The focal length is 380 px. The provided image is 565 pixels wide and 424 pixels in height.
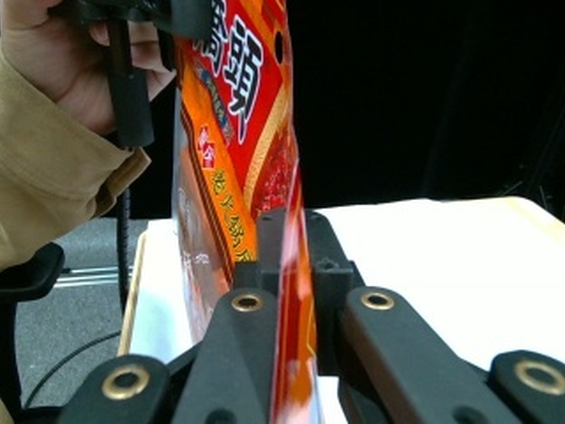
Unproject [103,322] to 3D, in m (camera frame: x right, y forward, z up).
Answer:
(-0.570, 1.177, -0.351)

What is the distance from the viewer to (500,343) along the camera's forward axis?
0.366 metres

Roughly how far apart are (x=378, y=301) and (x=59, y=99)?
0.855 feet

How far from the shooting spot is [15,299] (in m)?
0.383

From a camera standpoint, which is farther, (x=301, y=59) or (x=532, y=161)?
(x=532, y=161)

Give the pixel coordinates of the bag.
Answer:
(241, 133)

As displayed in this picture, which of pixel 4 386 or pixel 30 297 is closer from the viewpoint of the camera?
pixel 30 297

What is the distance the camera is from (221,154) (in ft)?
0.495

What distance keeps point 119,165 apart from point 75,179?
0.038 metres

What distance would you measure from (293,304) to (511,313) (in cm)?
40.3

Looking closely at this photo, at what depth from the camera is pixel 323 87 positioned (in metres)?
1.151

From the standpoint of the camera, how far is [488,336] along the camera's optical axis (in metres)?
0.372

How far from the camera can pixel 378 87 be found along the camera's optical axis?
1.193 meters

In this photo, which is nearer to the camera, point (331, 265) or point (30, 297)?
point (331, 265)

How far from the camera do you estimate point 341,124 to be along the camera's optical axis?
1226 millimetres

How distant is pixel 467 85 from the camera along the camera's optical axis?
4.116 feet

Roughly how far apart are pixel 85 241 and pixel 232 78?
158.4cm

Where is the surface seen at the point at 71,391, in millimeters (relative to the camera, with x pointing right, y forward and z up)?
(-562, 975, -478)
